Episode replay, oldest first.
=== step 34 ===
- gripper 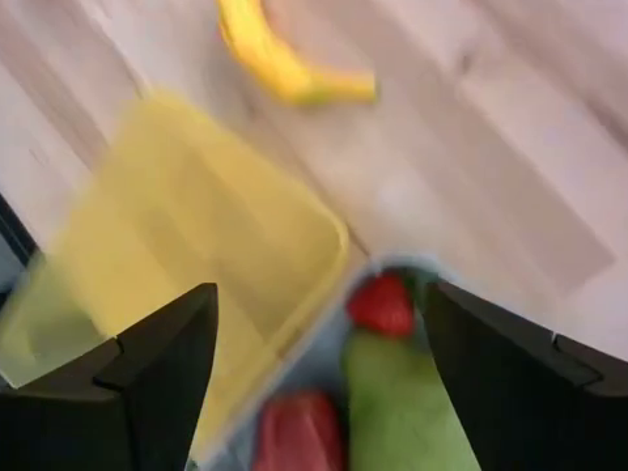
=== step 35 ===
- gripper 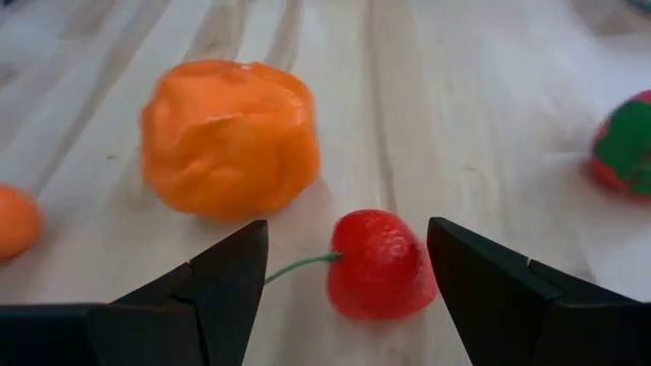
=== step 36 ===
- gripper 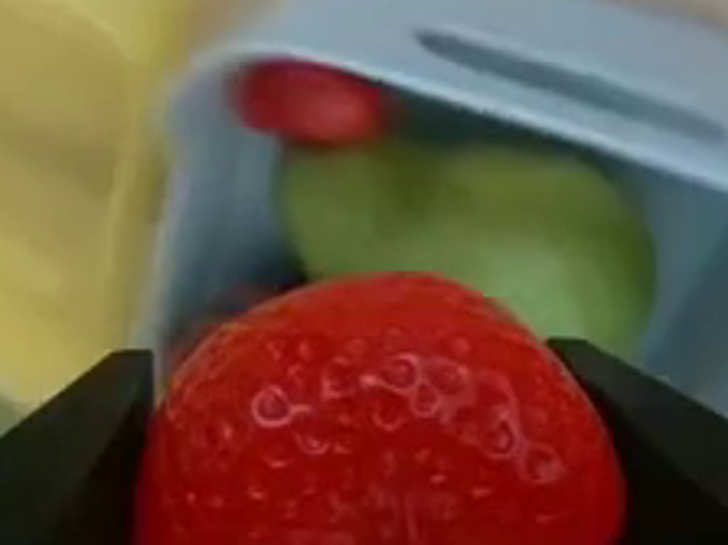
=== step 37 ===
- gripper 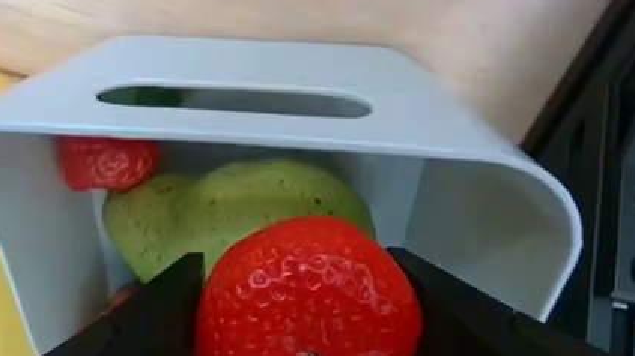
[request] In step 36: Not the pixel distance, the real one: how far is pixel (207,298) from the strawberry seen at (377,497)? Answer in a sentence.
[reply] Going straight from pixel (207,298) to the strawberry seen at (377,497) covers 22.0 cm.
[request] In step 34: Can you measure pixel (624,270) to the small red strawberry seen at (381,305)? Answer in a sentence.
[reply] Pixel (624,270) and the small red strawberry seen at (381,305) are 12.2 cm apart.
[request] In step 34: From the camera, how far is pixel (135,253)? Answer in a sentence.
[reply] Pixel (135,253) has a depth from the camera of 28.0 cm.
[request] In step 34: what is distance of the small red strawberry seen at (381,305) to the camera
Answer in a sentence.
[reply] The small red strawberry seen at (381,305) has a depth from the camera of 21.8 cm.
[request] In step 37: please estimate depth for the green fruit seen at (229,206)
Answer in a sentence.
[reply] In camera coordinates, the green fruit seen at (229,206) has a depth of 13.6 cm.
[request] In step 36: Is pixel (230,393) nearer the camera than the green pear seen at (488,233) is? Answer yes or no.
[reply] Yes
